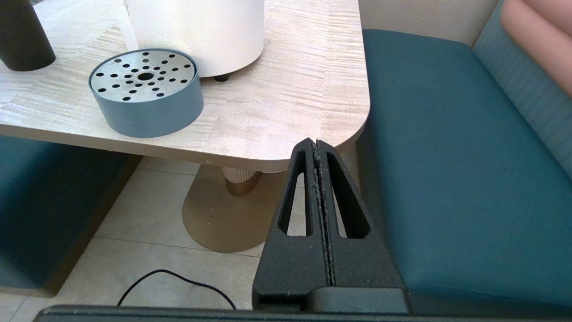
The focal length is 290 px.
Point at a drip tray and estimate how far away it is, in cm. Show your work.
Position in the image: (145, 91)
Opposite edges: (98, 104), (199, 81)
Apparent size = sqrt((199 - 98)^2 + (104 - 81)^2) = 104 px
Actual size: about 11.1 cm
Distance from the camera = focal length * actual size / apparent size = 290 * 11.1 / 104 = 31.0 cm
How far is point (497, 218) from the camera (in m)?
0.60
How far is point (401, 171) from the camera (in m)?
0.67
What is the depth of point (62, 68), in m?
0.43
